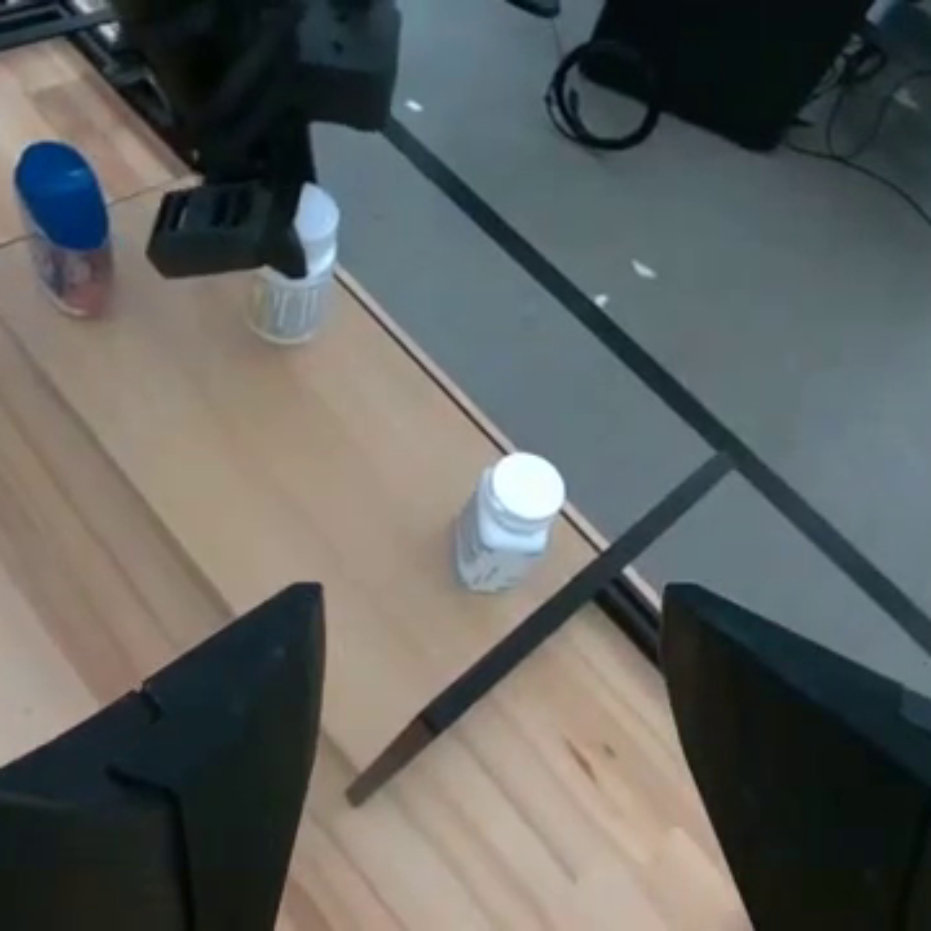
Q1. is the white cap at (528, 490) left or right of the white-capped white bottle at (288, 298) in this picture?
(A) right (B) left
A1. (A) right

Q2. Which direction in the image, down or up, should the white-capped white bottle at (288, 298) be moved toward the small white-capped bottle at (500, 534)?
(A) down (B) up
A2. (A) down

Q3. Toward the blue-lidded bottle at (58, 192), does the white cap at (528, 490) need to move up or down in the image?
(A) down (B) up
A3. (B) up

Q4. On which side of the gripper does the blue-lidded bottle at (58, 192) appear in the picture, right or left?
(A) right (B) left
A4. (B) left

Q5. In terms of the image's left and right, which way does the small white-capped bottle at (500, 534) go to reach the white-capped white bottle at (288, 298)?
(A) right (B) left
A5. (B) left

